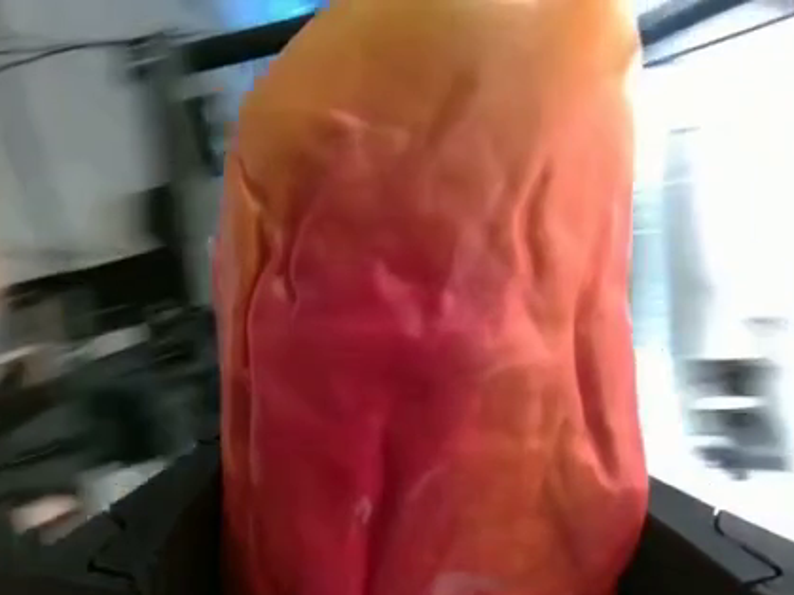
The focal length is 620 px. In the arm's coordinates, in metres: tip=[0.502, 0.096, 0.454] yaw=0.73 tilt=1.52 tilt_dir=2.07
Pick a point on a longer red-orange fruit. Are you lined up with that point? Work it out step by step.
Longer red-orange fruit: pixel (436, 463)
Where the gripper would land if lowered straight down: left of the image
Gap right in the image ≈ -0.032 m, after correcting for the viewing angle (in raw pixels, the point is right of the landing spot)
Gap up in the image ≈ -0.036 m
Image right, in the arm's axes = (cos(yaw), sin(yaw)) = (cos(0.73), sin(0.73)) = (0.745, 0.667)
Image up, in the arm's axes = (-sin(yaw), cos(yaw)) = (-0.667, 0.745)
Move = gap right × image right + gap up × image up = -0.032 × (0.745, 0.667) + (-0.036) × (-0.667, 0.745) = (0.000, -0.048) m
Target = tip + move = (0.502, 0.096) + (0.000, -0.048) = (0.502, 0.048) m
Length of the move = √(0.000² + (-0.048)²) = 0.048 m
Lined up (within 0.02 m)? 0.048 ≥ 0.02, so no
